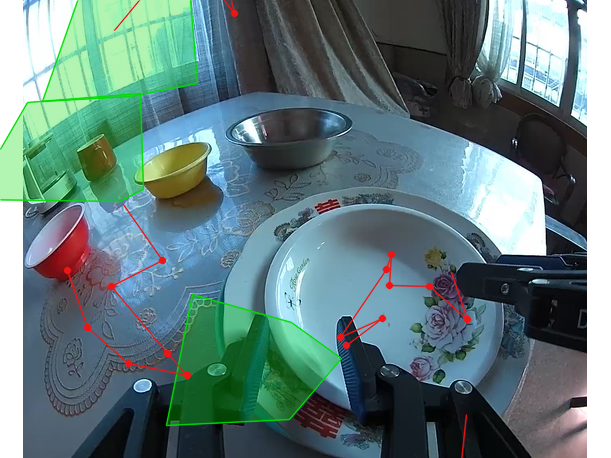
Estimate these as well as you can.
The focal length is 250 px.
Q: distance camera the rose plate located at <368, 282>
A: 16.5 centimeters
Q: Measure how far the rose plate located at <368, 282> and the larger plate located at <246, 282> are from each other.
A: 8.2 centimeters
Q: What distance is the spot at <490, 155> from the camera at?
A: 39.4 centimeters
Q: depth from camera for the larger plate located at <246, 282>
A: 14.4 centimeters
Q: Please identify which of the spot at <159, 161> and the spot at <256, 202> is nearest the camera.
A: The spot at <256, 202>
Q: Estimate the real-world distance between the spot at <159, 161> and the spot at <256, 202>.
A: 19.3 centimeters
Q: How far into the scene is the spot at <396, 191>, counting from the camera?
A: 20.6 centimeters
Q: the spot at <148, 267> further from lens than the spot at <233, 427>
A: Yes
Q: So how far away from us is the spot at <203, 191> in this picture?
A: 30.4 centimeters
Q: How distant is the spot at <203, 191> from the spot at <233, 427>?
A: 27.2 centimeters
